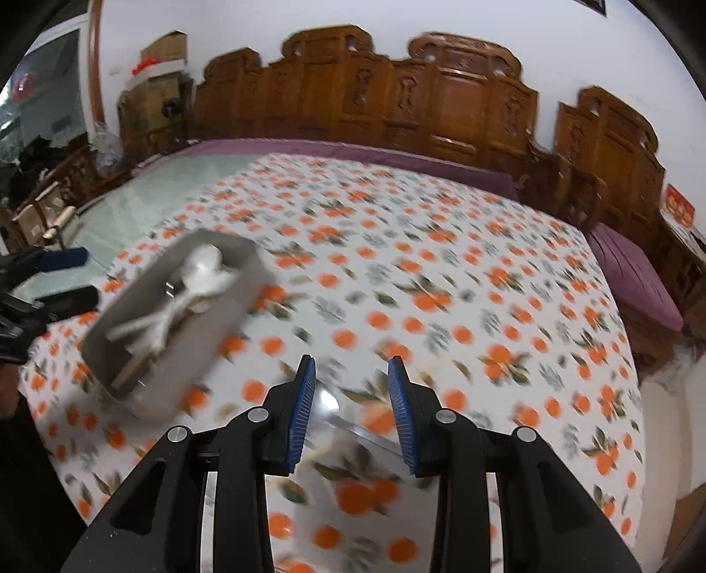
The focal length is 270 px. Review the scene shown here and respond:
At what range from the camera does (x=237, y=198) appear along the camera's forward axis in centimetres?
46.9

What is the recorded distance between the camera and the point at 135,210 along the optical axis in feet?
1.603

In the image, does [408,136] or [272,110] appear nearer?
[408,136]

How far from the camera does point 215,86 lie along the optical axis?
1.233 m

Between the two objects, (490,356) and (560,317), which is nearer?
(490,356)

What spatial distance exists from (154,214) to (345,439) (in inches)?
22.88

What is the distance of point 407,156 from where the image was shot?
40.25 inches

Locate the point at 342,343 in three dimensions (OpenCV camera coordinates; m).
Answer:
(-0.008, 0.042, 0.250)

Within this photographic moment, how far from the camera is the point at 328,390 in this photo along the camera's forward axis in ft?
0.708

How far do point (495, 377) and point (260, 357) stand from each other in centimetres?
22.1

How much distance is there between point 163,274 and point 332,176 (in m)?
0.402

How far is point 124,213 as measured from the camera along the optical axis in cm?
48.3

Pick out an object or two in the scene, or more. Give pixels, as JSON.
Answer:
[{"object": "purple cushion", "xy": [631, 268]}]

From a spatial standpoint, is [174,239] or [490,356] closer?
[490,356]

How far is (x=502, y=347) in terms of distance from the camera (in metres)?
0.247

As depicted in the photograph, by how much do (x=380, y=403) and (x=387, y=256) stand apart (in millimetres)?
194

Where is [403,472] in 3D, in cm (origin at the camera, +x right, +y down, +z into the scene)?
(3.9, 12.9, 16.8)

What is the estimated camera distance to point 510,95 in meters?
0.775
